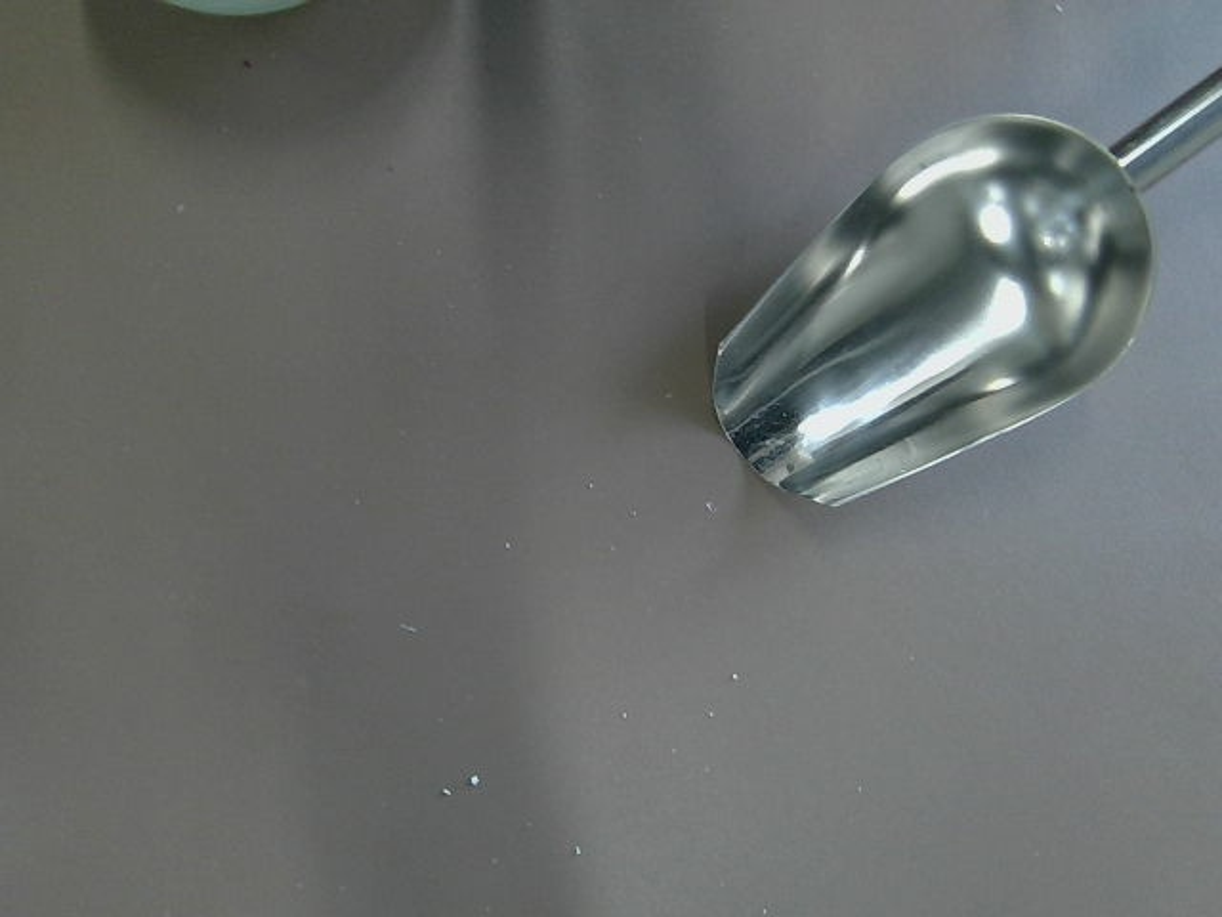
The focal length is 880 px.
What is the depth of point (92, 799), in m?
0.321
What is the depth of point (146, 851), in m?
0.322
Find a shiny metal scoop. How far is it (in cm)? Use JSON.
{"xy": [936, 308], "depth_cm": 29.8}
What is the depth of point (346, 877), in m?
0.322
